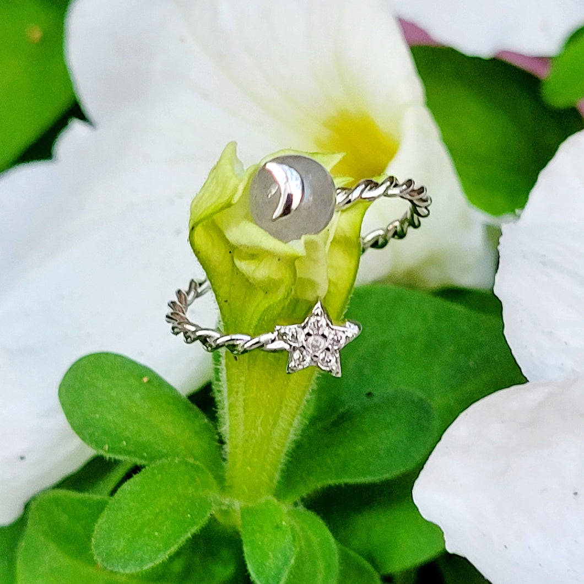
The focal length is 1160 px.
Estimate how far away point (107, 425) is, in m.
0.091
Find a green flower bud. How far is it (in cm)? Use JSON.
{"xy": [262, 306], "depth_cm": 7.8}
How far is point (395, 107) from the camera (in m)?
0.102
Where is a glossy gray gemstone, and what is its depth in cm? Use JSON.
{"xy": [292, 196], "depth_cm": 7.3}
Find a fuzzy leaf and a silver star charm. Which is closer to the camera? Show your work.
Fuzzy leaf: at (396, 388), depth ~ 10.1 cm
Silver star charm: at (315, 341), depth ~ 8.1 cm
Comparison: 8.1 < 10.1
Closer: silver star charm
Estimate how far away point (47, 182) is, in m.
0.118
